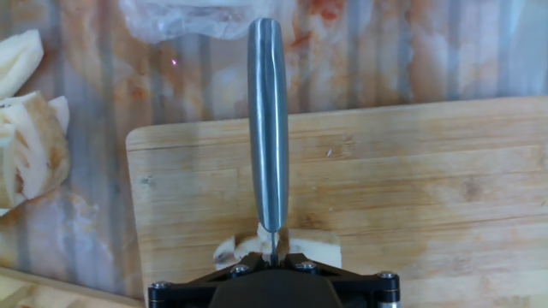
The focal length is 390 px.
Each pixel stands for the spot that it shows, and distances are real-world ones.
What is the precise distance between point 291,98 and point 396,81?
8.6cm

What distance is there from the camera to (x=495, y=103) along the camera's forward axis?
0.298 m

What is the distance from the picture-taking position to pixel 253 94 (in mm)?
161

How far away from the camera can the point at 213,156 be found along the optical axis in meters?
0.305

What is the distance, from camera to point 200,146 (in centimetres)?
30.4

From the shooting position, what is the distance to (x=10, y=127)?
27.2cm

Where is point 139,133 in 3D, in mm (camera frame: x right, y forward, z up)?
(-108, 304, 21)

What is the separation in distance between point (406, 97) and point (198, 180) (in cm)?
18.1

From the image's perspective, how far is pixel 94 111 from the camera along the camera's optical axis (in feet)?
1.051

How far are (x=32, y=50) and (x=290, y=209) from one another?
0.781ft

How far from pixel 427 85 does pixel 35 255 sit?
1.174 feet

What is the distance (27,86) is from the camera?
318mm

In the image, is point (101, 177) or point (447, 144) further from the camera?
point (101, 177)

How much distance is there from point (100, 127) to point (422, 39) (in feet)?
0.891

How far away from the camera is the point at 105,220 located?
0.328 m

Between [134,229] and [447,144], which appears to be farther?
[134,229]

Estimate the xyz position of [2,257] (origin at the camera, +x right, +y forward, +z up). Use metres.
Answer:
(-0.236, 0.331, -0.085)

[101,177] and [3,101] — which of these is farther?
[101,177]

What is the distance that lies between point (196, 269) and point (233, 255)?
0.044m

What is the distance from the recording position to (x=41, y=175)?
295mm

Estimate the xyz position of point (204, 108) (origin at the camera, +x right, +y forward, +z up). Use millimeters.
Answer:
(-60, 319, 42)
